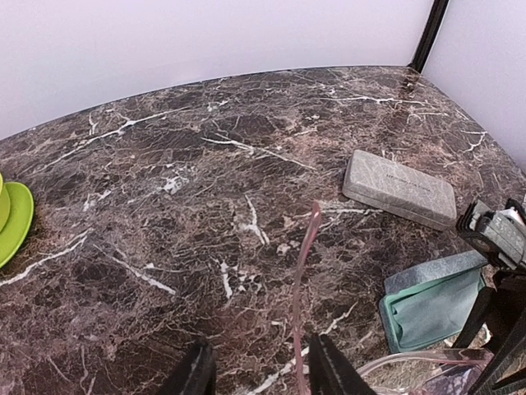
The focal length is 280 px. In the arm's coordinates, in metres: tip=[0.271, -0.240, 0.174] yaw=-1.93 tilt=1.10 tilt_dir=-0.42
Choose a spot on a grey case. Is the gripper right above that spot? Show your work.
Grey case: pixel (380, 183)
Spot straight below the gripper: (243, 374)
Gap right in the picture ≈ 0.164 m
Gap up in the picture ≈ 0.203 m
Picture right, in the arm's axes = (cos(yaw), sin(yaw)) = (cos(-1.93), sin(-1.93)) = (-0.352, -0.936)
Picture up, in the arm's axes = (-sin(yaw), cos(yaw)) = (0.936, -0.352)
Move = gap right × picture right + gap up × picture up = 0.164 × (-0.352, -0.936) + 0.203 × (0.936, -0.352) = (0.132, -0.225) m
Target = tip + move = (0.271, -0.240) + (0.132, -0.225) = (0.403, -0.465) m
Length of the move = √(0.132² + (-0.225)²) = 0.261 m
Lined up (within 0.02 m)? 0.261 ≥ 0.02, so no
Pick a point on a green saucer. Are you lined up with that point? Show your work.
Green saucer: pixel (13, 234)
Spot straight below the gripper: (243, 374)
Gap right in the picture ≈ -0.300 m
Gap up in the picture ≈ 0.118 m
Picture right, in the arm's axes = (cos(yaw), sin(yaw)) = (cos(-1.93), sin(-1.93)) = (-0.352, -0.936)
Picture up, in the arm's axes = (-sin(yaw), cos(yaw)) = (0.936, -0.352)
Move = gap right × picture right + gap up × picture up = -0.300 × (-0.352, -0.936) + 0.118 × (0.936, -0.352) = (0.216, 0.239) m
Target = tip + move = (0.271, -0.240) + (0.216, 0.239) = (0.487, -0.001) m
Length of the move = √(0.216² + 0.239²) = 0.322 m
Lined up (within 0.02 m)? 0.322 ≥ 0.02, so no
